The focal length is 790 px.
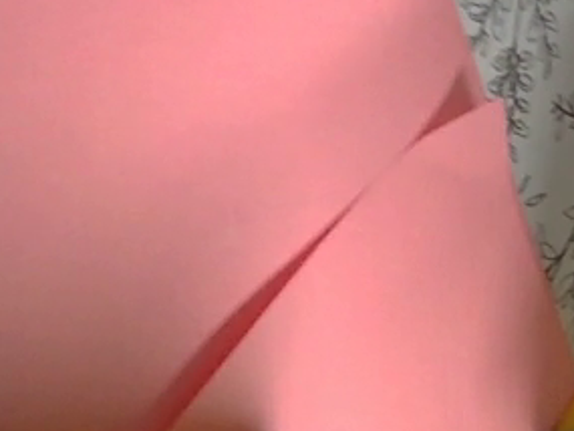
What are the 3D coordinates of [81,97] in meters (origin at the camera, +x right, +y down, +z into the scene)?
(-0.020, -0.012, 0.076)

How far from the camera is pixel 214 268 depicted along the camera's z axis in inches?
3.49

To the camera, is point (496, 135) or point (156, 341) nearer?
point (156, 341)

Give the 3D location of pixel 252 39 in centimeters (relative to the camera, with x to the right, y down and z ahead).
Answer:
(-0.4, -2.0, 8.9)

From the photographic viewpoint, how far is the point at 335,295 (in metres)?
0.101

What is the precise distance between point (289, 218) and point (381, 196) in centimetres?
1.6

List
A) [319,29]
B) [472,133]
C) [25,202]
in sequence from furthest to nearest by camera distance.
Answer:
[472,133] > [319,29] > [25,202]

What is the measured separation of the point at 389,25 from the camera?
4.09 inches

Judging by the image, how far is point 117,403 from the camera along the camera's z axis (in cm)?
8.2

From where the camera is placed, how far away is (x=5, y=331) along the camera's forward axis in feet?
0.240

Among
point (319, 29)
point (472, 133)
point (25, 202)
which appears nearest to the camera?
point (25, 202)

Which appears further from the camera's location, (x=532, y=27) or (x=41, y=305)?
(x=532, y=27)

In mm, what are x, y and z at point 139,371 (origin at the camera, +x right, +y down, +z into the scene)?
(-16, 17, 83)

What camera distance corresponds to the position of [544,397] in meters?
0.140

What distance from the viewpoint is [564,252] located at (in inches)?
5.55

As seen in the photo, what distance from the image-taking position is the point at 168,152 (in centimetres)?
8.3

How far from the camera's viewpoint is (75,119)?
76mm

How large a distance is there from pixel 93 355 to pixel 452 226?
5.9 cm

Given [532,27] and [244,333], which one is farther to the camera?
[532,27]

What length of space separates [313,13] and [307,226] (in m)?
0.026
